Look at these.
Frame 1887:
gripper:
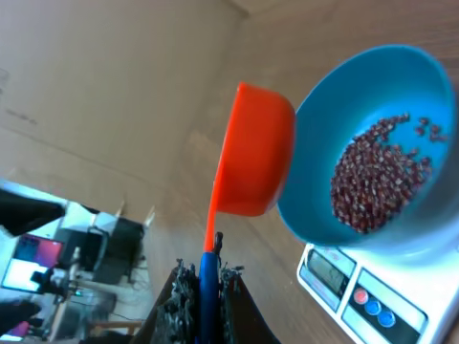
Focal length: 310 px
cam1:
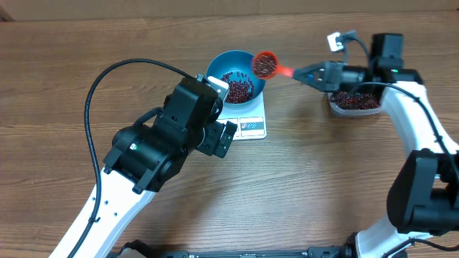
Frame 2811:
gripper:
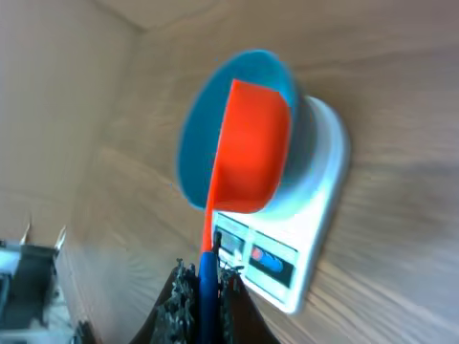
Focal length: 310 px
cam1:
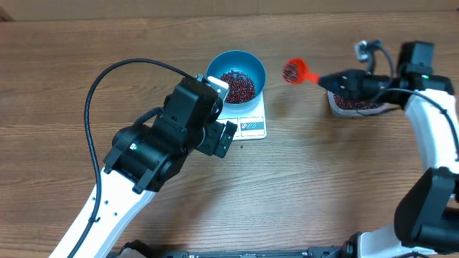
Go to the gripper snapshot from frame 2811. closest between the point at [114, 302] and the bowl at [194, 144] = bowl at [194, 144]
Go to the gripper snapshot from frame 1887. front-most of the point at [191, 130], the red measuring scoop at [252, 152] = red measuring scoop at [252, 152]
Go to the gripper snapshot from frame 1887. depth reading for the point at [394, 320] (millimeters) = 253
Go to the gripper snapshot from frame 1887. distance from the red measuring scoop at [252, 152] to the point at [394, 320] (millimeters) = 216
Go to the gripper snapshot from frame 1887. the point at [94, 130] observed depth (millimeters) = 947
